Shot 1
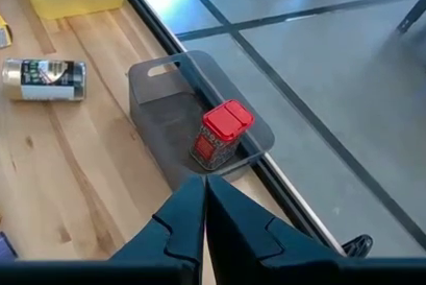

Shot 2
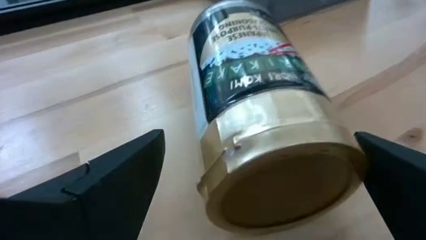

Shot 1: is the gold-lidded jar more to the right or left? left
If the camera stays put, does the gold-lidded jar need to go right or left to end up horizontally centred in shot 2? left
